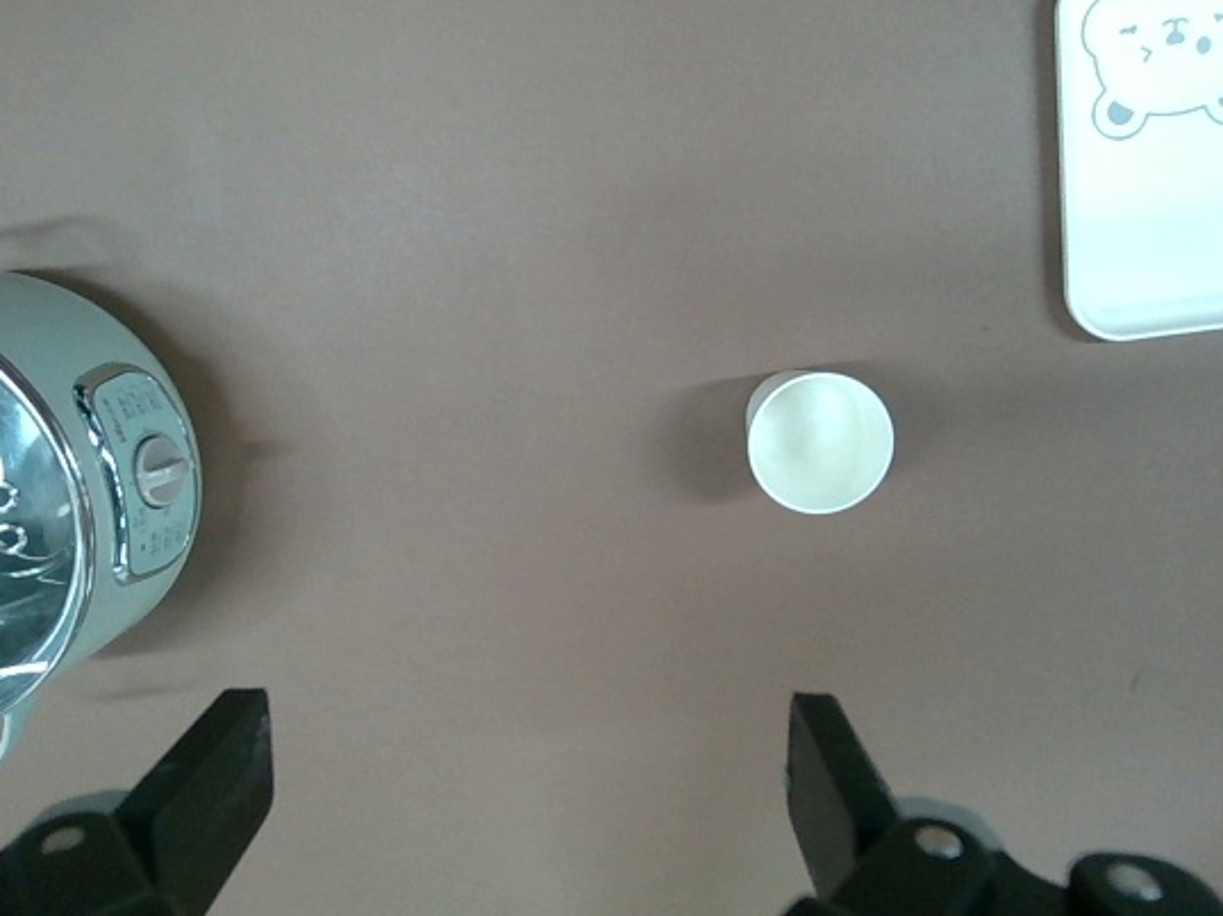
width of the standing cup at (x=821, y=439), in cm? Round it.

8 centimeters

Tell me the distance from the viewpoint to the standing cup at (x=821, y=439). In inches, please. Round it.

20 inches

